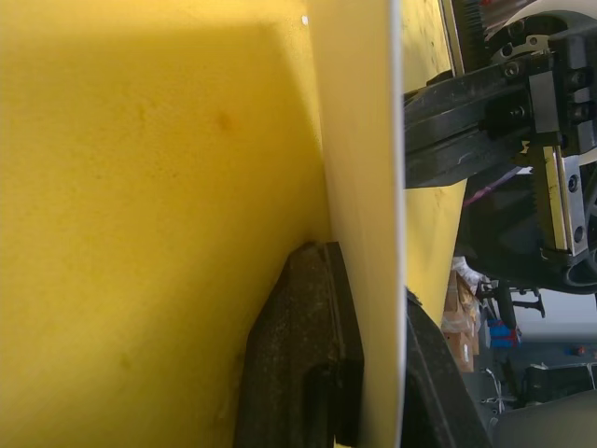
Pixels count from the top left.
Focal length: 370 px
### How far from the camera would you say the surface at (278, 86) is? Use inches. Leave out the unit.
3.8

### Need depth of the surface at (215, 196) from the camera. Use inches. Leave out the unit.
3.0

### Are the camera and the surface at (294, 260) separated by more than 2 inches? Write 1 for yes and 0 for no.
1

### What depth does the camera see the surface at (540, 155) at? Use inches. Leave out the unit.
4.8

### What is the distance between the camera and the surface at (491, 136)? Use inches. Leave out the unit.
4.7

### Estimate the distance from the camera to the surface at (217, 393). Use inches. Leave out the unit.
2.8

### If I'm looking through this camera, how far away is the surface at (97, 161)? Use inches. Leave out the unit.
2.4

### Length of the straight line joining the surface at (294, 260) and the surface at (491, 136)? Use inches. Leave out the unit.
3.3

